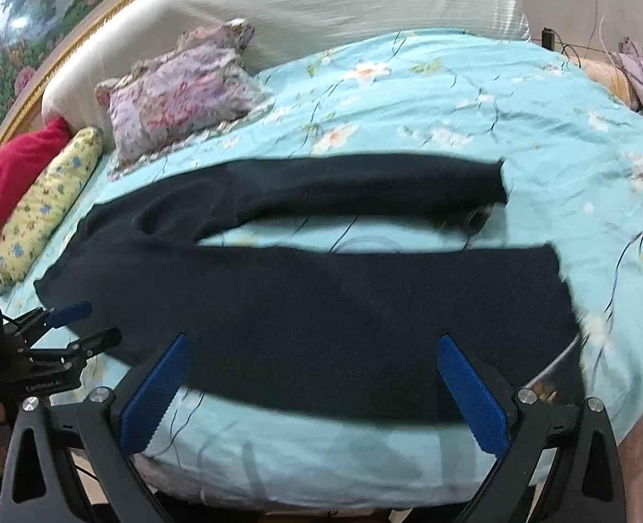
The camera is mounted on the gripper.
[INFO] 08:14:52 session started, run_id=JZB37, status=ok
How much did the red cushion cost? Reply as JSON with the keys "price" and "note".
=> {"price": null, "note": "The photo does not show what the cushion cost."}
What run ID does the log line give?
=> The log line gives the run ID as JZB37.
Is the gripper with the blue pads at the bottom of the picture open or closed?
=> The gripper is open, with its two blue-padded fingers spread apart.
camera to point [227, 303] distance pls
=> 220 mm
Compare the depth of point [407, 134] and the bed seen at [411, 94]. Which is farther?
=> the bed seen at [411, 94]
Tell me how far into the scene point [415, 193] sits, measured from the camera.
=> 205 mm
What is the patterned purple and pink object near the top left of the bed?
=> A ruffled floral pillow
